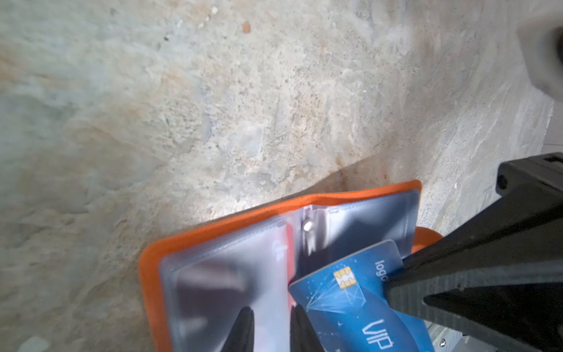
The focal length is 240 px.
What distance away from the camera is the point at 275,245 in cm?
10.9

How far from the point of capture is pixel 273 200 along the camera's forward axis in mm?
110

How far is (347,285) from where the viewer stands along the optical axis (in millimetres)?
116

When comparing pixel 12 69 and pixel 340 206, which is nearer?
pixel 12 69

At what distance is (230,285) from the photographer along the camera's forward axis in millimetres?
99

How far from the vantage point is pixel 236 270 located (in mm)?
99

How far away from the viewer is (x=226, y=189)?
0.095m

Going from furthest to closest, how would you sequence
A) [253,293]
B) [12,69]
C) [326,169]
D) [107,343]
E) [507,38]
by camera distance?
[507,38], [326,169], [253,293], [107,343], [12,69]

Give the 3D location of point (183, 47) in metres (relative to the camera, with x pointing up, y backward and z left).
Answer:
(0.039, -0.077, 0.032)

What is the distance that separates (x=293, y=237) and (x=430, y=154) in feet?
0.491

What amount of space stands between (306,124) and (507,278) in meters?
0.098

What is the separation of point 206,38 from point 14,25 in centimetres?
4.7

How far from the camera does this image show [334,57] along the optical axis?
0.383ft

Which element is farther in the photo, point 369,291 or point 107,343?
point 369,291

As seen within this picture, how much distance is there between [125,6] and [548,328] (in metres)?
0.191

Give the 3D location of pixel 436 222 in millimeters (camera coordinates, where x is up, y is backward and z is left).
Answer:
(-42, -238, -150)

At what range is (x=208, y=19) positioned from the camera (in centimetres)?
8.0

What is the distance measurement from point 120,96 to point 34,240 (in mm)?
44

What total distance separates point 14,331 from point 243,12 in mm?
116

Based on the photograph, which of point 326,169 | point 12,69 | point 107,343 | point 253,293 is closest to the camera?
point 12,69

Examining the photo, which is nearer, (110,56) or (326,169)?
(110,56)

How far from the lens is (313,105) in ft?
0.376

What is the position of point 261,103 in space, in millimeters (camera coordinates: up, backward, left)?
(27, -97, 9)
